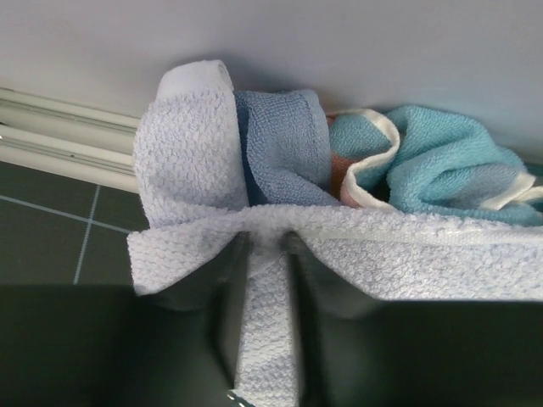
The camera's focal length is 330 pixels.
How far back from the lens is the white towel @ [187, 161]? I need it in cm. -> 14.8 cm.
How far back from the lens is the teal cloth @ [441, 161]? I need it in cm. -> 13.2 cm.
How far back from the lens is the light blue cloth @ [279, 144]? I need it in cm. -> 14.8 cm.
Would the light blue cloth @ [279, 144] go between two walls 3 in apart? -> Yes.
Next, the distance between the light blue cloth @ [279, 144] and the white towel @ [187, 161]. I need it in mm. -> 42 mm.
